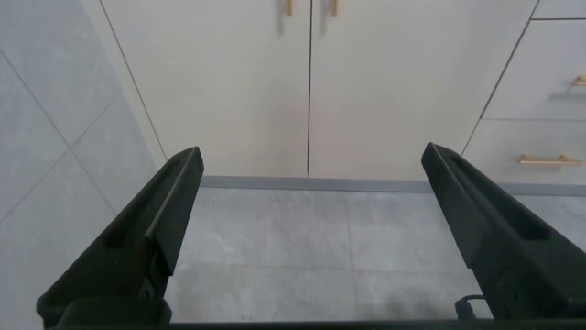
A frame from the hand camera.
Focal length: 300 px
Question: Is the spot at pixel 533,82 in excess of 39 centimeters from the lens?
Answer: Yes.

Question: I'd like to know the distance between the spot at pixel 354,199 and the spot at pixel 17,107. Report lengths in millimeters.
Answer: 833 millimeters.

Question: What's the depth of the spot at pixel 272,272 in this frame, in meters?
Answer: 0.795 meters.

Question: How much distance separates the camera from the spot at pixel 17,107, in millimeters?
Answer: 451 millimeters.

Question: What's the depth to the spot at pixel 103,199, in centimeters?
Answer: 64.7 centimeters.

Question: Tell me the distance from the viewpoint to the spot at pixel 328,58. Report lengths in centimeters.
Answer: 61.3 centimeters.

